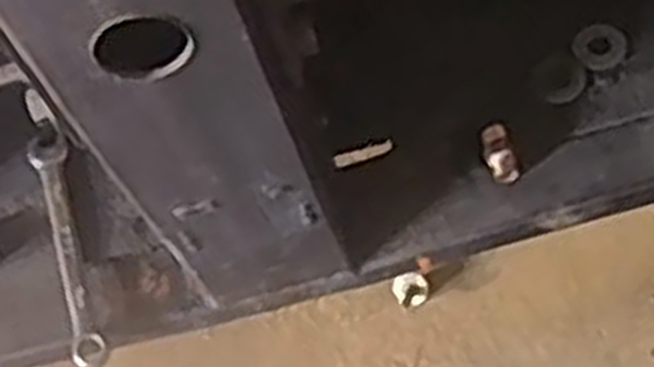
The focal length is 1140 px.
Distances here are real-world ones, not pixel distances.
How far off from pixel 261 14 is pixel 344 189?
8.29 inches

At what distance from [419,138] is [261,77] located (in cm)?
20.3

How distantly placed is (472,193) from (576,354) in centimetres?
38.8

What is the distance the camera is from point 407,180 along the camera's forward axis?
0.572m

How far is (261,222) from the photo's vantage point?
18.89 inches

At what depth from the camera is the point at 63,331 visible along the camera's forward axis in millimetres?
555

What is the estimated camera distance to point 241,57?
1.223ft

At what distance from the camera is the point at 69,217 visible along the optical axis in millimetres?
583

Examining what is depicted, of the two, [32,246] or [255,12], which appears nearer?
[255,12]

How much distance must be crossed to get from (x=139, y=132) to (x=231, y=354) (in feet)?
1.844

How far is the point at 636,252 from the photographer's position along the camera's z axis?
0.931 m

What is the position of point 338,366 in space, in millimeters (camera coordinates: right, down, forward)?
(10, 149, 926)

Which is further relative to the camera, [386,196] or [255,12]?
[386,196]

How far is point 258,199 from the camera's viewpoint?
459 millimetres

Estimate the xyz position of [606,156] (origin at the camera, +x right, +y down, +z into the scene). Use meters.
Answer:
(0.137, -0.013, 0.551)

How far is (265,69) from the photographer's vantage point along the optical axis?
0.383 meters

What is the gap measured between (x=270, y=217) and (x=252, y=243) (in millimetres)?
23

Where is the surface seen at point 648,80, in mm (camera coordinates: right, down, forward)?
(162, -52, 568)

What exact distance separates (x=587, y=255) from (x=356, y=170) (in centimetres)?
42.3

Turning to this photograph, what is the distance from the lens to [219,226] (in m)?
0.472
